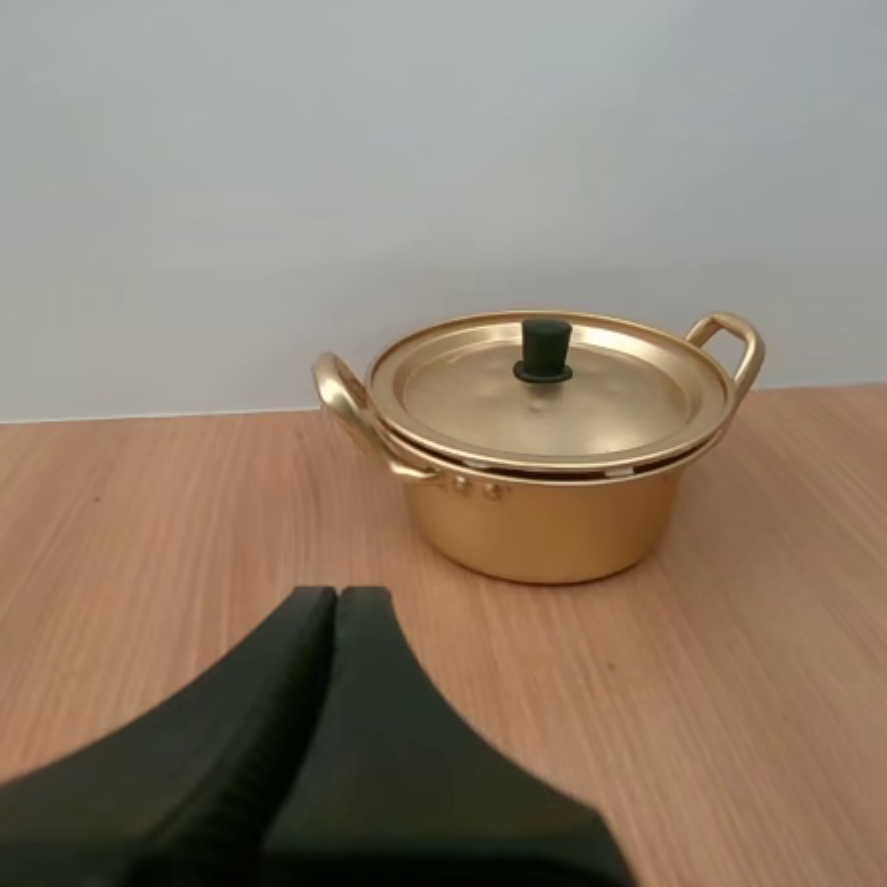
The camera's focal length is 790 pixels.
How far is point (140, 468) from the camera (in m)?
0.442
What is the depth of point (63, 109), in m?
0.407
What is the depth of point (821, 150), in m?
0.453
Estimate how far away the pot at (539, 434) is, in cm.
35.7
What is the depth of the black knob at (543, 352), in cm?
36.4
